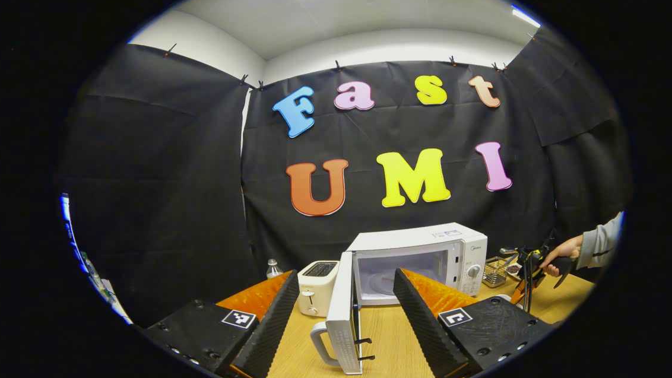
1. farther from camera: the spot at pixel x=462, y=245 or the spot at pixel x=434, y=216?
the spot at pixel x=434, y=216
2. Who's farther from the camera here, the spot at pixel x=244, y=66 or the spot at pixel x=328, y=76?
the spot at pixel x=244, y=66
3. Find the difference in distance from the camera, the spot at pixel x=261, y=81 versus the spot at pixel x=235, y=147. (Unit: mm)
153 mm
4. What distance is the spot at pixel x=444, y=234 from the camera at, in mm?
527 mm
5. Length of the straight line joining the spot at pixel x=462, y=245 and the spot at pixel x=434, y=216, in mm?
434 mm
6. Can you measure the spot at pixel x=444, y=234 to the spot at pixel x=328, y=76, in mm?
1203 mm
